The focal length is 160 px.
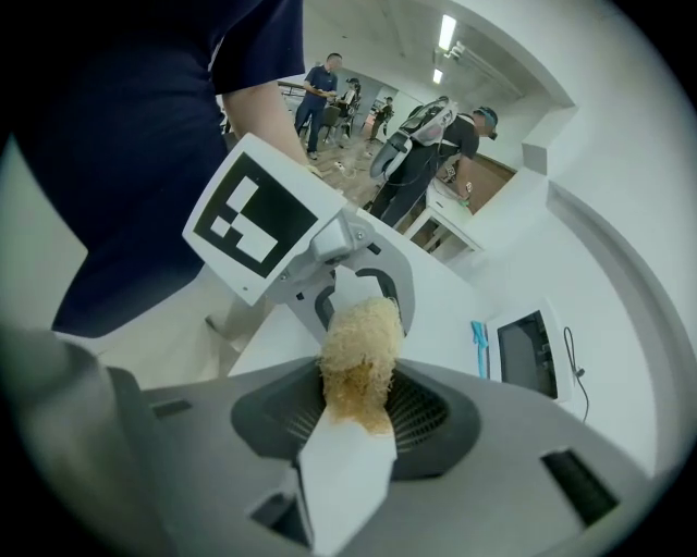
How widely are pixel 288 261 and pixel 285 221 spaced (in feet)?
0.08

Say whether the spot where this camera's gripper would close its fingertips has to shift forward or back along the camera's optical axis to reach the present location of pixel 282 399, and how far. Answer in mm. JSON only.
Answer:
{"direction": "back", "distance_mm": 46}

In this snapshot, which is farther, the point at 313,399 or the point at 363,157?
the point at 363,157

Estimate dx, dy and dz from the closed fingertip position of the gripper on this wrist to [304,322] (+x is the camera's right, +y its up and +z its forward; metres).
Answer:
(-0.041, 0.008, 0.048)

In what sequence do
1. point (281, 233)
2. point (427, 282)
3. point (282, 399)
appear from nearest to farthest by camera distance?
point (282, 399) → point (281, 233) → point (427, 282)

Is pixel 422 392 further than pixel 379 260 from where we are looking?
No

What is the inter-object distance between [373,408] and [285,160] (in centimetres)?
15.5

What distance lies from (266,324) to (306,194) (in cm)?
25.9

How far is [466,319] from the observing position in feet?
1.63

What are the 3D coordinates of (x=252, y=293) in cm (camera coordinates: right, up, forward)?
(-6.7, -1.1, 9.9)

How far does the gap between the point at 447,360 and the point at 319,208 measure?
472 millimetres

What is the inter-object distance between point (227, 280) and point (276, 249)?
1.52 inches

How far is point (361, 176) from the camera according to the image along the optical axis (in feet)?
8.66

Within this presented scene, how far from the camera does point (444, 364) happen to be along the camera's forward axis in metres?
0.36

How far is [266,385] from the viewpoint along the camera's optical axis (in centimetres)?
6.0

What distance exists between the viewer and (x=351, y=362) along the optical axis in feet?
0.29

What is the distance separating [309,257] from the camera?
0.371 feet

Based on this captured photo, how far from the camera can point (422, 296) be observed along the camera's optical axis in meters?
0.46

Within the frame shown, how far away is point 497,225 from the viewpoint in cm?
102.7

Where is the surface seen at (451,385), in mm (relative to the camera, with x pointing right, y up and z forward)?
(43, -48, 59)

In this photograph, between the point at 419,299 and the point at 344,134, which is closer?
the point at 419,299

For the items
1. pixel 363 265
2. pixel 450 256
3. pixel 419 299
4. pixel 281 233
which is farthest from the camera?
pixel 450 256

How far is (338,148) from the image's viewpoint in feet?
9.94

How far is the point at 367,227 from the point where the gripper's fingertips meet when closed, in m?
0.09

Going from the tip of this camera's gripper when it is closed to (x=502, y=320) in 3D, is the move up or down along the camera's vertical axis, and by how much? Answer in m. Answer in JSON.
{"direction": "down", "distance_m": 0.100}

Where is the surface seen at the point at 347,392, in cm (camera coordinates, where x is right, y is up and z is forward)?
(-0.3, -7.5, 9.3)

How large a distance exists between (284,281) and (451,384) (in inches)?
5.11
